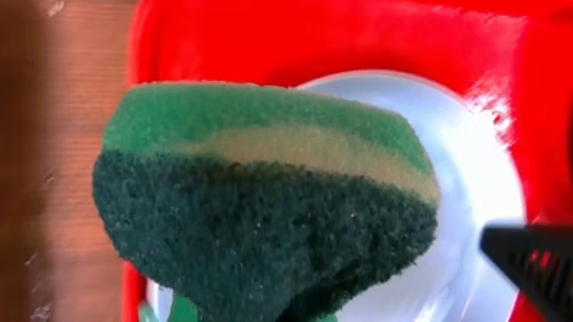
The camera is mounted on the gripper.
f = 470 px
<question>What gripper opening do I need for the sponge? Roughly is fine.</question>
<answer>roughly 52 mm</answer>
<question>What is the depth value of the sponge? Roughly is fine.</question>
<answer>Roughly 73 mm from the viewpoint.</answer>
